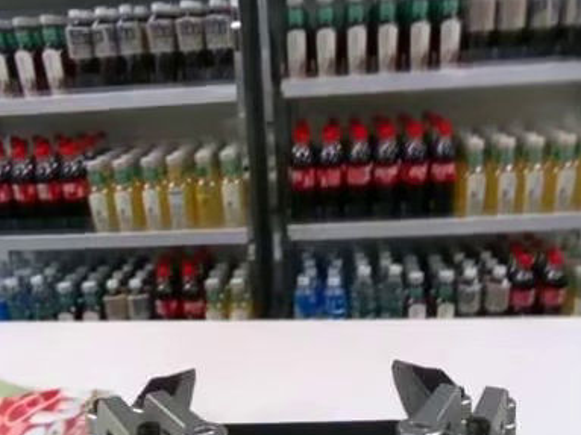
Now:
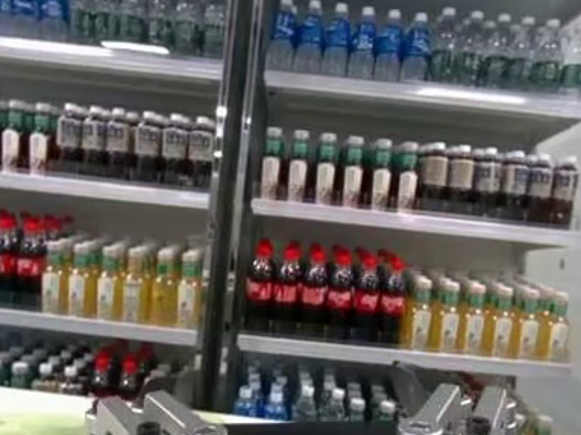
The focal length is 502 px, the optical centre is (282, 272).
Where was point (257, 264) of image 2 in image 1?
[296, 151]
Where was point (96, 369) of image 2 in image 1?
[158, 277]
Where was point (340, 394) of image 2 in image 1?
[397, 270]
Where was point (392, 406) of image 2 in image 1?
[450, 277]
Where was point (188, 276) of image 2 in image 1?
[229, 175]
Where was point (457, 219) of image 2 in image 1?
[510, 65]
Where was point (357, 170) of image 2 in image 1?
[391, 28]
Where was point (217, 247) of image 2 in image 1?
[252, 136]
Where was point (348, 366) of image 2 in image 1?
[402, 241]
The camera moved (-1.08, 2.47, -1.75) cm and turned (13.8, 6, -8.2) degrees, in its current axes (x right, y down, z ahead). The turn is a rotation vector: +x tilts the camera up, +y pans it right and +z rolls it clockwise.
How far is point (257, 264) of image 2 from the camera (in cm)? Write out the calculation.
In image 1: (296, 151)
Lens distortion: small
Without the rotation = (296, 151) rotated by (-13.8, -6, 8.2) degrees = (252, 273)
Disparity in y = 273 - 264 = 9 px, too small to triangulate
Depth ≈ 132.2 cm
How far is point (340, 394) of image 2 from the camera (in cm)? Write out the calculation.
In image 1: (397, 270)
Lens distortion: small
Without the rotation = (397, 270) rotated by (-13.8, -6, 8.2) degrees = (336, 405)
Disparity in y = 405 - 394 = 11 px
Pixels from centre = 405 - 272 = 133 px
Depth = (focal length · move down - pixels from centre · move ahead) / disparity = (502 · 2.47 - 133 · (-1.75)) / 11 = (1239.94 - (-232.75)) / 11 = 1472.69 / 11 = 133.9 cm
